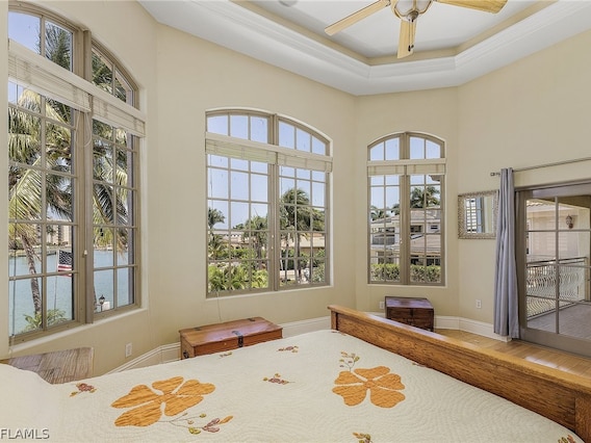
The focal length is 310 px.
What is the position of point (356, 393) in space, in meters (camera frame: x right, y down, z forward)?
(0.25, 0.71, 1.26)

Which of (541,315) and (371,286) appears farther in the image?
(371,286)

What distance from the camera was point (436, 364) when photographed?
1.56m

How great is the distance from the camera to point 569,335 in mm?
3170

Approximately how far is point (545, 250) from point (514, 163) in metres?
1.05

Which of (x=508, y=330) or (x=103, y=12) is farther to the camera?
(x=508, y=330)

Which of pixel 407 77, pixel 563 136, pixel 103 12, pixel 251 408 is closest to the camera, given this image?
pixel 251 408

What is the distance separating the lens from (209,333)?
287 cm

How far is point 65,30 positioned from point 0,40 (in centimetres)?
80

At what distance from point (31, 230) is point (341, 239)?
3.26 meters

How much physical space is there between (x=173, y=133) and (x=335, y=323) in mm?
2366

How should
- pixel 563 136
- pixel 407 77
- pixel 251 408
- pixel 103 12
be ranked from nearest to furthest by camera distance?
pixel 251 408 < pixel 103 12 < pixel 563 136 < pixel 407 77

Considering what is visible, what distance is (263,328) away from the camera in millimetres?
3027

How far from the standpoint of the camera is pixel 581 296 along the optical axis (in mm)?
3107

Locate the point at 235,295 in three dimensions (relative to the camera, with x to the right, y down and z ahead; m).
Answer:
(-0.66, 0.83, 3.46)

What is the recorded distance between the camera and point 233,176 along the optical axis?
141 inches

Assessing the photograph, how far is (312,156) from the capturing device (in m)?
4.11

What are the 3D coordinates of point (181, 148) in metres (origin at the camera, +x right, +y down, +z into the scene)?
(-1.14, -0.74, 3.16)

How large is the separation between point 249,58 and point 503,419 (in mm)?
3845

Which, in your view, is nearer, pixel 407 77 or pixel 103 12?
pixel 103 12

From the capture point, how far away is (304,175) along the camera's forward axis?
414 cm

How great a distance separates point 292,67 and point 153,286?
295 cm

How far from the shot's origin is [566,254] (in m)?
3.23
